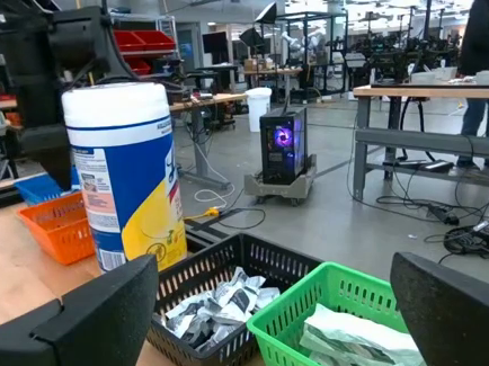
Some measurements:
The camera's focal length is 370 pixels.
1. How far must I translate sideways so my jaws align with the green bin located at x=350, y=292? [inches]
Right 3.4 in.
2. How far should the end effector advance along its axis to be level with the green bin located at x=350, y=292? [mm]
173 mm.
